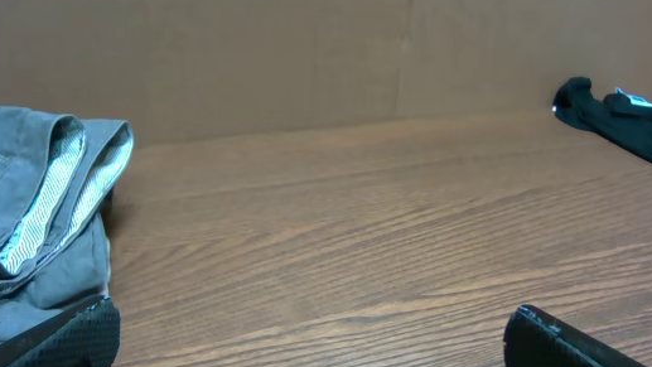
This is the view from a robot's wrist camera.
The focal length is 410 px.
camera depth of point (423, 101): 703 millimetres
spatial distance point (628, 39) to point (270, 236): 817 millimetres
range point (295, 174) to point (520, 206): 269 millimetres
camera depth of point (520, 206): 479 millimetres
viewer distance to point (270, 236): 408 millimetres
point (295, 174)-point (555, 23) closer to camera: Point (295, 174)
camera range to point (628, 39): 793 millimetres
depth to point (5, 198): 302 millimetres
